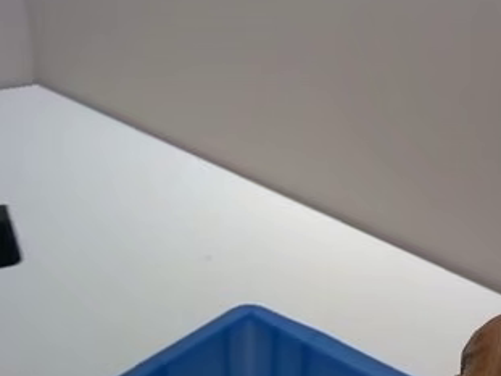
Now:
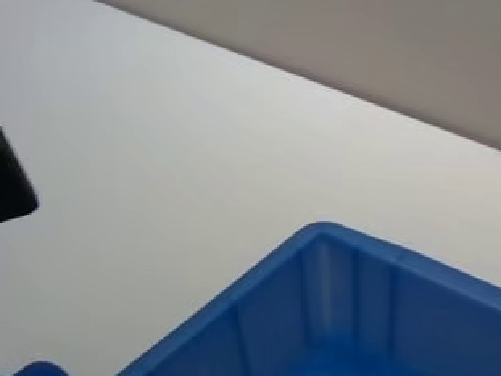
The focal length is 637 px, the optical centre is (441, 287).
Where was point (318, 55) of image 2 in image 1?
[274, 167]
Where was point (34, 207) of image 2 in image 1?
[17, 261]
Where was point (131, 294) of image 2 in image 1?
[76, 359]
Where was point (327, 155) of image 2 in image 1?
[271, 253]
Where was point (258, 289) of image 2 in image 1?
[187, 355]
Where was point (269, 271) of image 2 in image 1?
[199, 341]
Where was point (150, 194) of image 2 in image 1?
[106, 274]
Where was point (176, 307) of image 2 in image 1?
[115, 373]
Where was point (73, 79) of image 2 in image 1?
[51, 171]
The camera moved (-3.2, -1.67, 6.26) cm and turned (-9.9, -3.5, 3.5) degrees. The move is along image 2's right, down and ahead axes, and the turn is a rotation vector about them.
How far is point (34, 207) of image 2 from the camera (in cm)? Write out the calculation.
In image 1: (17, 261)
Lens distortion: too large to triangulate
Depth ≈ 13.2 cm
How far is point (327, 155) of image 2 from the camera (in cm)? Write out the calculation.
In image 1: (271, 253)
Lens distortion: small
Without the rotation = (271, 253) rotated by (9.9, 3.5, -3.5) degrees = (304, 151)
Shift in x = 304 - 327 = -23 px
Pixels from centre = 304 - 441 = -137 px
Depth = (focal length · move right - pixels from centre · move ahead) / shift = (637 · (-3.2) - (-137) · 6.26) / (-23) = (-2038.4 - (-857.62)) / (-23) = -1180.78 / (-23) = 51.3 cm
